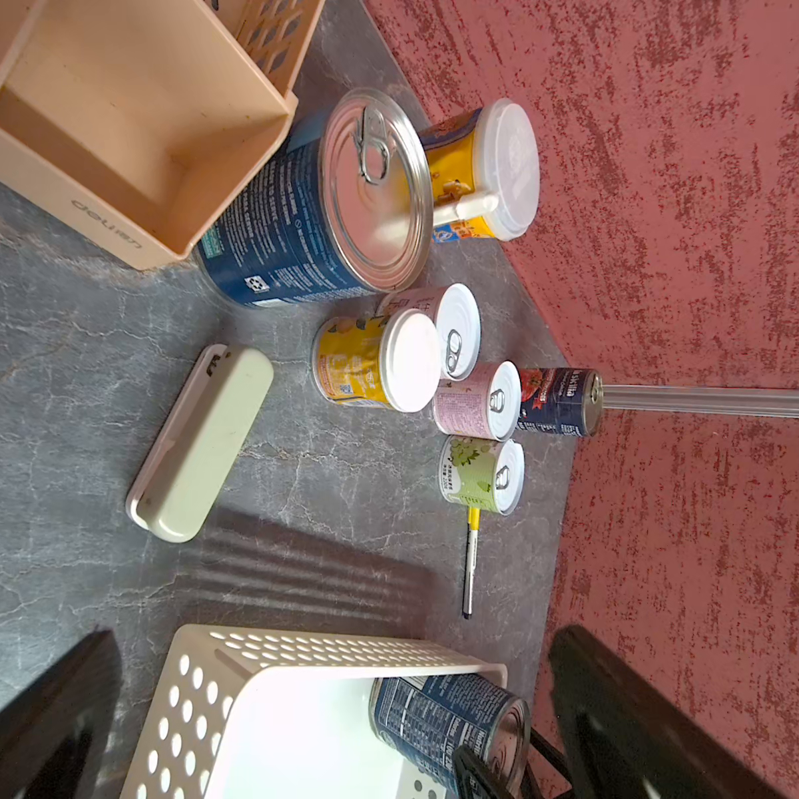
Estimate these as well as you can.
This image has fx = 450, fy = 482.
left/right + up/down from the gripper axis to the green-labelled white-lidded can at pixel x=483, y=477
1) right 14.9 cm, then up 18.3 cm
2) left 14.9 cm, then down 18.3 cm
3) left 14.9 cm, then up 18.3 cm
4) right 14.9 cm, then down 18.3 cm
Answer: 4
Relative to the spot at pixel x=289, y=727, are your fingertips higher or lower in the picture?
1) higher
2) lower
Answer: 1
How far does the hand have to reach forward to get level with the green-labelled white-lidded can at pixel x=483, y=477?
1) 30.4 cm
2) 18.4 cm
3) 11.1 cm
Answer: 1
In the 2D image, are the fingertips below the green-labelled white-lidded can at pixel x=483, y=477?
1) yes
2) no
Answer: 1
